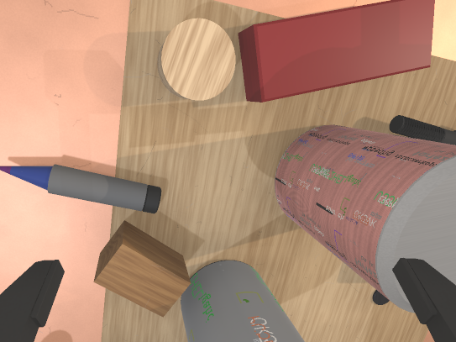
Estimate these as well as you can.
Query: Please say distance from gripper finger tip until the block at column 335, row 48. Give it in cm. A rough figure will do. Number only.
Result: 14
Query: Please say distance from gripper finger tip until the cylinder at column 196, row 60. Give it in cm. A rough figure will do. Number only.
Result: 11
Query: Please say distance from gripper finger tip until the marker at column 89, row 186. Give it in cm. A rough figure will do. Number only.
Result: 11
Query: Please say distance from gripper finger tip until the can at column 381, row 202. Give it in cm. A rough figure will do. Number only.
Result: 7
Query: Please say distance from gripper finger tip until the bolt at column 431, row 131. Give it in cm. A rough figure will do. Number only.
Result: 19
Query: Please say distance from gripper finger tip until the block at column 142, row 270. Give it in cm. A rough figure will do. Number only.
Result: 10
